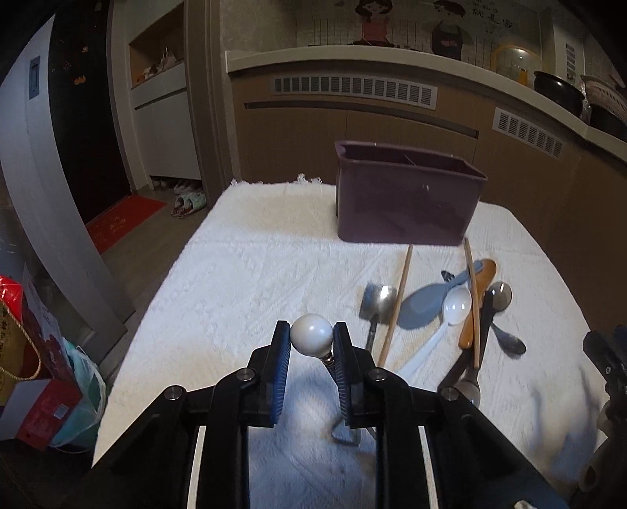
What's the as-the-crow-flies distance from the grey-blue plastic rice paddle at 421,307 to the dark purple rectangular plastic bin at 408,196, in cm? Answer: ~12.4 cm.
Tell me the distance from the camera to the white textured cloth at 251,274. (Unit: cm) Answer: ~25.3 cm.
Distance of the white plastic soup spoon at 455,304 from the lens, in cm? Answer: ~20.5 cm.
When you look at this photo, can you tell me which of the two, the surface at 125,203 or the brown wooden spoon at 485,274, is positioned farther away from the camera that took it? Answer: The surface at 125,203.
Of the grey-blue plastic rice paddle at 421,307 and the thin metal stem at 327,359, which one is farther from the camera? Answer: The grey-blue plastic rice paddle.
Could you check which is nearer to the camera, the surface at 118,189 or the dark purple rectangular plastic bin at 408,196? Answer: The dark purple rectangular plastic bin at 408,196.
